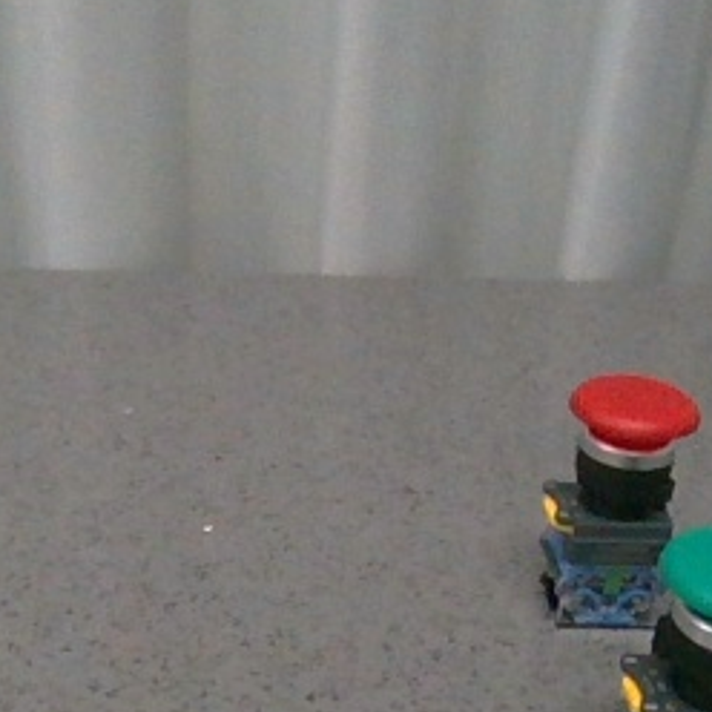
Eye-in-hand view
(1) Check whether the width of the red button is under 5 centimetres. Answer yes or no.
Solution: Yes.
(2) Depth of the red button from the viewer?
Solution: 34 centimetres.
